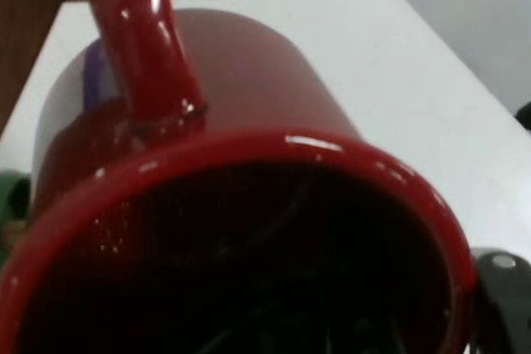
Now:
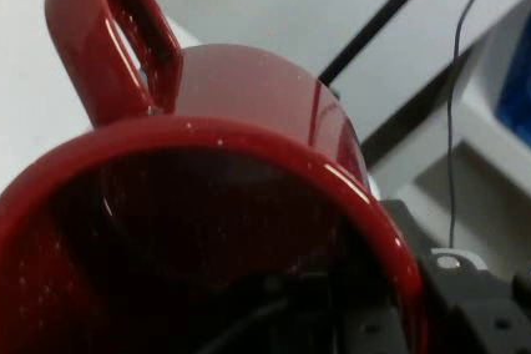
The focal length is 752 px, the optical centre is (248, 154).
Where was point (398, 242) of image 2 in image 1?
moved
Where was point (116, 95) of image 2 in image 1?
moved
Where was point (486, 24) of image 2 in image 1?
out of view
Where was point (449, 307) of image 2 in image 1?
on the gripper
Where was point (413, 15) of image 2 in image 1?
out of view
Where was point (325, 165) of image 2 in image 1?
moved
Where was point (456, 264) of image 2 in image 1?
on the gripper
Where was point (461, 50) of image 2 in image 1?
out of view
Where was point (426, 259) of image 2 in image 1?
on the gripper
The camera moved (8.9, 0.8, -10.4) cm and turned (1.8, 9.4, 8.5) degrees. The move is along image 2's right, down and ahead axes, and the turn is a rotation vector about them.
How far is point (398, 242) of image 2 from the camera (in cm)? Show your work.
Match in image 1: it moved, so can't triangulate
Depth by eye: about 14.4 cm
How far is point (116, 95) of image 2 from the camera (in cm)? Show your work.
Match in image 1: it moved, so can't triangulate
Depth by eye: about 15.1 cm
